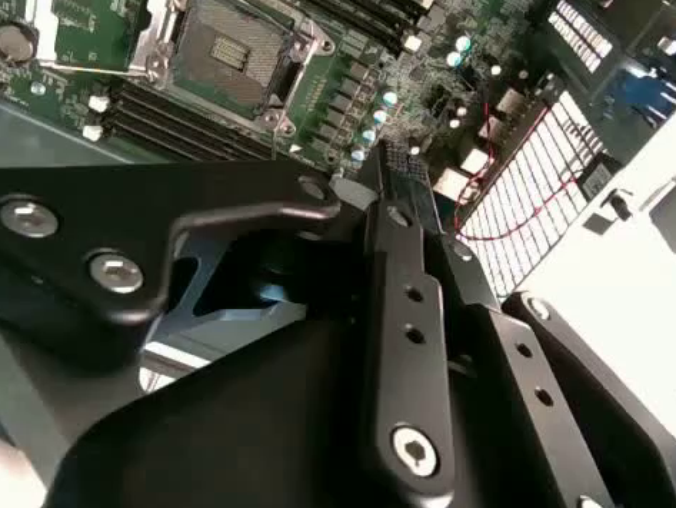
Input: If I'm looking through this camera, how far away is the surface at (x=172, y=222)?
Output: 89 mm
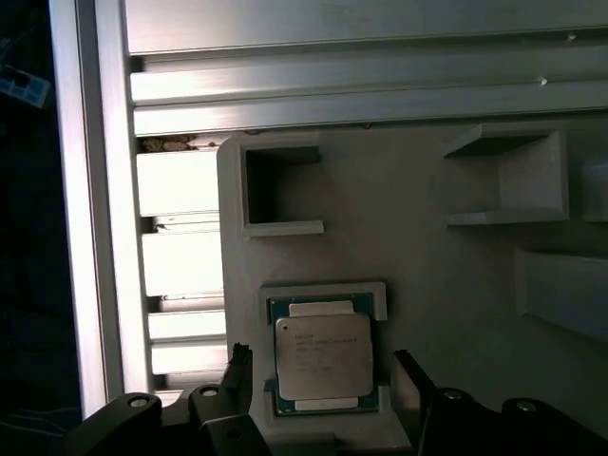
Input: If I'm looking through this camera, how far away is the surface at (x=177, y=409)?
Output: 110 mm
